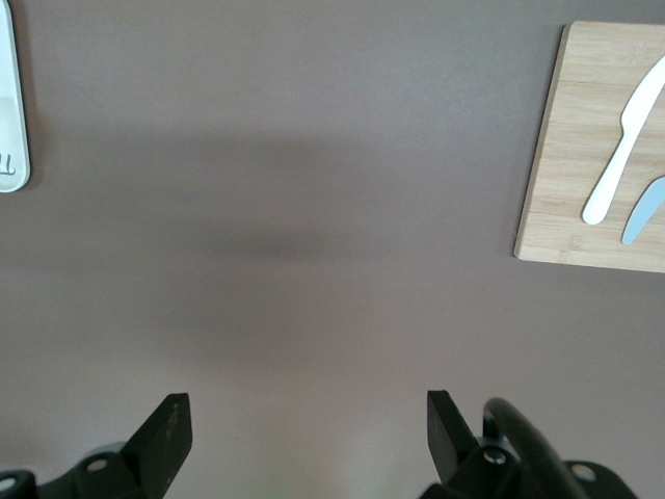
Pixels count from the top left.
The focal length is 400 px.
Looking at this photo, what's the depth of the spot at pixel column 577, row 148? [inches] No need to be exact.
About 16in from the camera.

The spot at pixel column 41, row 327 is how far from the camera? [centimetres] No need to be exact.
About 53cm from the camera.

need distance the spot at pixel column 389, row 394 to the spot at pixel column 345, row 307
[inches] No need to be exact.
I'd say 5in.

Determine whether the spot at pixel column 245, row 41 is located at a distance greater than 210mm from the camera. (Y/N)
Y

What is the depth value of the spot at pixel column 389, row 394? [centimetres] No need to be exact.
Roughly 53cm from the viewpoint.

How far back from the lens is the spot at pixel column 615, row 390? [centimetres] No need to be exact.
Depth: 51cm.

